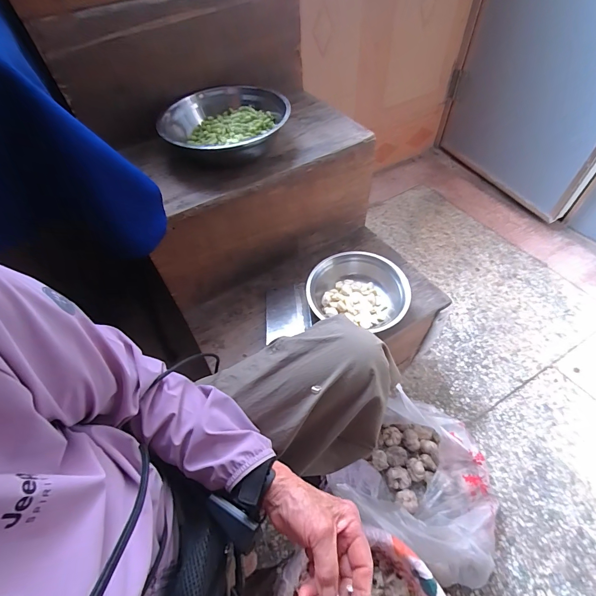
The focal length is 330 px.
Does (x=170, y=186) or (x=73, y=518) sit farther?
(x=170, y=186)

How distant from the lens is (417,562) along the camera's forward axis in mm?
495

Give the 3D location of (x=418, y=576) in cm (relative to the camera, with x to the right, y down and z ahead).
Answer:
(17.7, 40.9, 48.9)

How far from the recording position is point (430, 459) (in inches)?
28.79

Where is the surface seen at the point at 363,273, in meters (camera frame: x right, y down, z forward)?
(0.144, -0.053, 0.726)

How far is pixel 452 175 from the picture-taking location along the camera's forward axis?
4.565 ft

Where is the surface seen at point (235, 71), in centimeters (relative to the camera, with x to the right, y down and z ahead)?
(-14.4, -52.0, 76.6)

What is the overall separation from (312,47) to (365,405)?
1.006 meters

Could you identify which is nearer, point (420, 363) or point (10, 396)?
point (10, 396)

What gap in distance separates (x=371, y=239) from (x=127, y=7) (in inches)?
25.70

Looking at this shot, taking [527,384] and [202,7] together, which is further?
[527,384]

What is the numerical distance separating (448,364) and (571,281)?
53.1 cm

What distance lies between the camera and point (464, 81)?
4.306ft

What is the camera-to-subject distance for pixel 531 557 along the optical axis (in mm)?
655

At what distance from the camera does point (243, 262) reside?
2.343ft

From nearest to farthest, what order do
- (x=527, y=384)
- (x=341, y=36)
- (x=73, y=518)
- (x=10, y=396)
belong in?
(x=10, y=396)
(x=73, y=518)
(x=527, y=384)
(x=341, y=36)

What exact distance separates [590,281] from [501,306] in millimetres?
320

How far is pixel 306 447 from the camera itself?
0.441 m

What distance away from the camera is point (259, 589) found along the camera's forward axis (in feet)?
2.150

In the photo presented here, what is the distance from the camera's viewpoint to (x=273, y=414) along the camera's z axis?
0.421m

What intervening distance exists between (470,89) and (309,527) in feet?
5.335

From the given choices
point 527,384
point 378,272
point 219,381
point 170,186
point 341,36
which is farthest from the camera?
point 341,36

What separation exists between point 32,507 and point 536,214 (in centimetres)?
150.3
